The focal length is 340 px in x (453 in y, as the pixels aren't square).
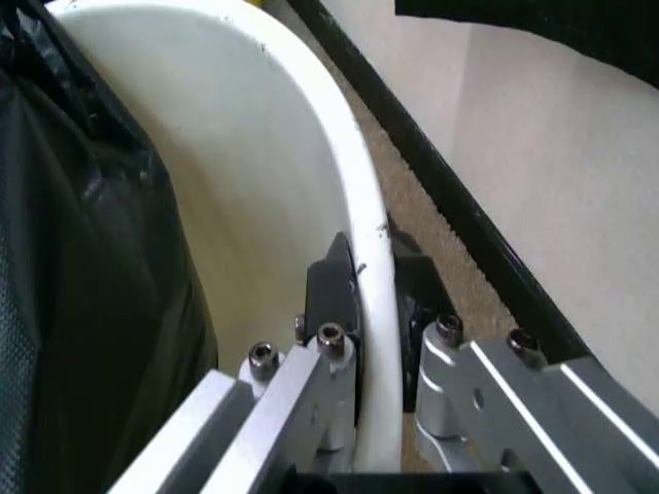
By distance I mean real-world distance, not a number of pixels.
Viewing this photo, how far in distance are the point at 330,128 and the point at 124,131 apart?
0.321ft

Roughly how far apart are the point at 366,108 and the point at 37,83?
1.227 feet

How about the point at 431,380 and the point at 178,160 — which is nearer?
the point at 431,380

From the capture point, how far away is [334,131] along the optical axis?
121 millimetres

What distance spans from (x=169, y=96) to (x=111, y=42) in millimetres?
29

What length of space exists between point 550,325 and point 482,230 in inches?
3.49

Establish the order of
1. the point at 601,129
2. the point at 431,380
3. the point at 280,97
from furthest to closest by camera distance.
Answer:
the point at 601,129, the point at 280,97, the point at 431,380

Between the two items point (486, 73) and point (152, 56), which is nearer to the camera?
point (152, 56)

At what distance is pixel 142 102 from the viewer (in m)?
0.168

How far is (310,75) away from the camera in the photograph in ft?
0.426

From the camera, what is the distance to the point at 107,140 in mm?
151

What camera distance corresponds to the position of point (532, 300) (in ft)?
1.011

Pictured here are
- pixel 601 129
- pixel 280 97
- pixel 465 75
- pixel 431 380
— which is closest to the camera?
pixel 431 380

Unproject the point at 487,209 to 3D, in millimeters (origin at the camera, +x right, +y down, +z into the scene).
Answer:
(157, -28, 322)

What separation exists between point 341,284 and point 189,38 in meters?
0.112

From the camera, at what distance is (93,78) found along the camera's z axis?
0.145m

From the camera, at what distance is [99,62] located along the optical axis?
158mm

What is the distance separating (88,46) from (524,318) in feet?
1.215

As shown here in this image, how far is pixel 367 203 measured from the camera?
0.365 feet

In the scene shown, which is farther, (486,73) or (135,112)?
(486,73)

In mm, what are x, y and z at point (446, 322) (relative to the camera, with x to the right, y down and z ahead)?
(31, 15, 87)

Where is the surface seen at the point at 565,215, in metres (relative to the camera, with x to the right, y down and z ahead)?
(0.182, -0.018, 0.250)

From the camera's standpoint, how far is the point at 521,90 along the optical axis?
0.245m
